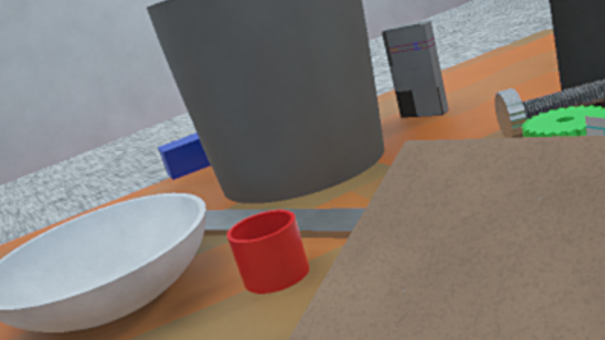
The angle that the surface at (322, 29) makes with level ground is 86 degrees.
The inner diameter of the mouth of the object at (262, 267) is 0.03m.
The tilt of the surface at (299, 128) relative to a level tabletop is 85 degrees.
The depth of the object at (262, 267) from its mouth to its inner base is 0.02m.
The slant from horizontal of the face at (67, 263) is 44 degrees.
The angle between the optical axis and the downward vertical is 73 degrees.
